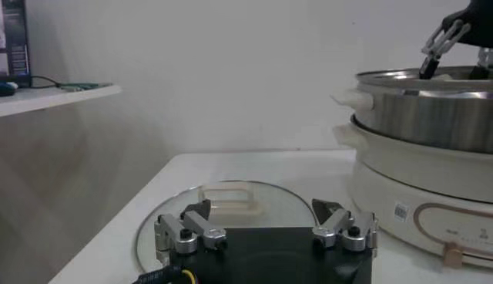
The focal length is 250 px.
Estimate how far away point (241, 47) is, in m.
0.654
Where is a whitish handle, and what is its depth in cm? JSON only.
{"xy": [355, 99], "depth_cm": 35.2}
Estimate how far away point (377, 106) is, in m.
0.334
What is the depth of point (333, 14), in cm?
61.2
